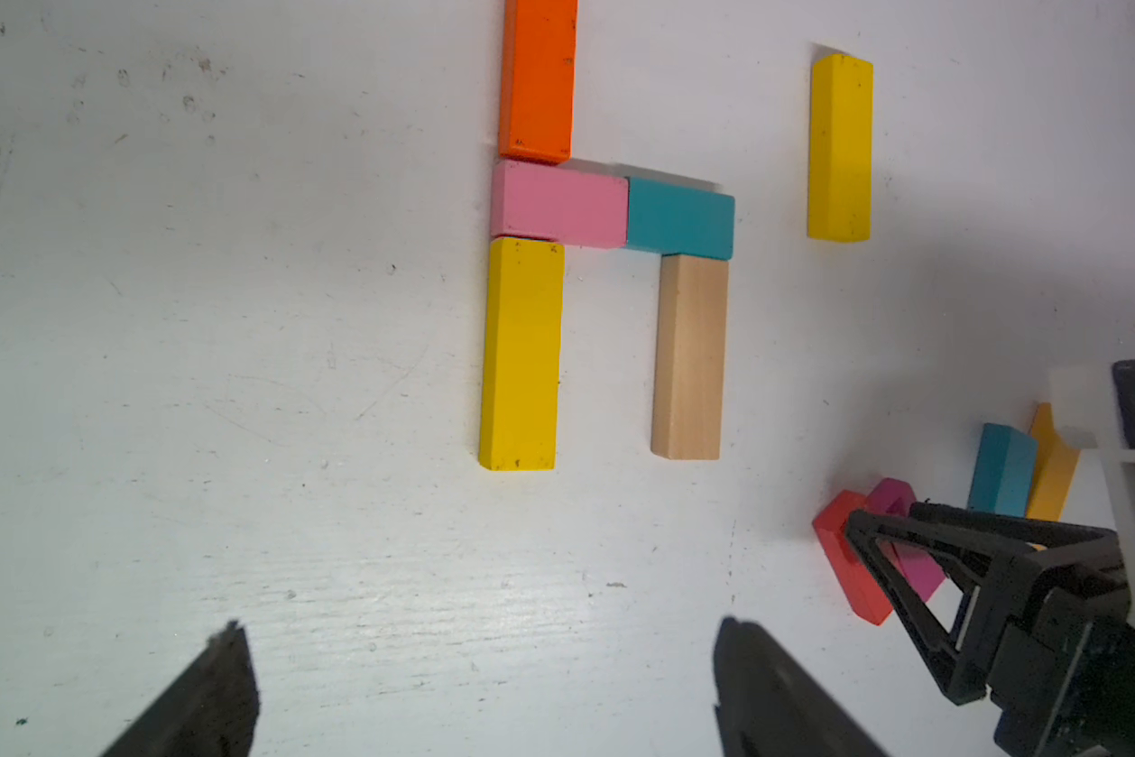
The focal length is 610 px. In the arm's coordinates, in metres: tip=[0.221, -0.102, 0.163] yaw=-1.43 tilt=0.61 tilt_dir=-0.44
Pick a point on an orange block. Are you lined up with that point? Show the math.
Orange block: pixel (538, 77)
Spot straight below the gripper: (359, 460)
Gap right in the image ~ 0.070 m
Gap up in the image ~ 0.148 m
Image right, in the arm's axes = (cos(yaw), sin(yaw)) = (cos(-1.43), sin(-1.43)) = (0.140, -0.990)
Image up, in the arm's axes = (-sin(yaw), cos(yaw)) = (0.990, 0.140)
Move = gap right * image right + gap up * image up = 0.070 * (0.140, -0.990) + 0.148 * (0.990, 0.140) = (0.156, -0.049) m
Target = tip + move = (0.221, -0.102) + (0.156, -0.049) = (0.377, -0.151) m
Length of the move = sqrt(0.156**2 + (-0.049)**2) = 0.164 m
Lined up (within 0.02 m)? 0.164 >= 0.02, so no
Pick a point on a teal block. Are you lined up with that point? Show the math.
Teal block: pixel (677, 219)
Spot straight below the gripper: (359, 460)
Gap right in the image ~ 0.139 m
Gap up in the image ~ 0.095 m
Image right, in the arm's axes = (cos(yaw), sin(yaw)) = (cos(-1.43), sin(-1.43)) = (0.140, -0.990)
Image up, in the arm's axes = (-sin(yaw), cos(yaw)) = (0.990, 0.140)
Move = gap right * image right + gap up * image up = 0.139 * (0.140, -0.990) + 0.095 * (0.990, 0.140) = (0.114, -0.124) m
Target = tip + move = (0.221, -0.102) + (0.114, -0.124) = (0.335, -0.226) m
Length of the move = sqrt(0.114**2 + (-0.124)**2) = 0.168 m
Lined up (within 0.02 m)? 0.168 >= 0.02, so no
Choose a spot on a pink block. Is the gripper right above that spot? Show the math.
Pink block: pixel (549, 204)
Spot straight below the gripper: (359, 460)
Gap right in the image ~ 0.075 m
Gap up in the image ~ 0.097 m
Image right, in the arm's axes = (cos(yaw), sin(yaw)) = (cos(-1.43), sin(-1.43)) = (0.140, -0.990)
Image up, in the arm's axes = (-sin(yaw), cos(yaw)) = (0.990, 0.140)
Move = gap right * image right + gap up * image up = 0.075 * (0.140, -0.990) + 0.097 * (0.990, 0.140) = (0.107, -0.061) m
Target = tip + move = (0.221, -0.102) + (0.107, -0.061) = (0.328, -0.163) m
Length of the move = sqrt(0.107**2 + (-0.061)**2) = 0.123 m
Lined up (within 0.02 m)? 0.123 >= 0.02, so no
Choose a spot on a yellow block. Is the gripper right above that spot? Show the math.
Yellow block: pixel (526, 264)
Spot straight below the gripper: (359, 460)
Gap right in the image ~ 0.065 m
Gap up in the image ~ 0.074 m
Image right, in the arm's axes = (cos(yaw), sin(yaw)) = (cos(-1.43), sin(-1.43)) = (0.140, -0.990)
Image up, in the arm's axes = (-sin(yaw), cos(yaw)) = (0.990, 0.140)
Move = gap right * image right + gap up * image up = 0.065 * (0.140, -0.990) + 0.074 * (0.990, 0.140) = (0.082, -0.054) m
Target = tip + move = (0.221, -0.102) + (0.082, -0.054) = (0.303, -0.156) m
Length of the move = sqrt(0.082**2 + (-0.054)**2) = 0.098 m
Lined up (within 0.02 m)? 0.098 >= 0.02, so no
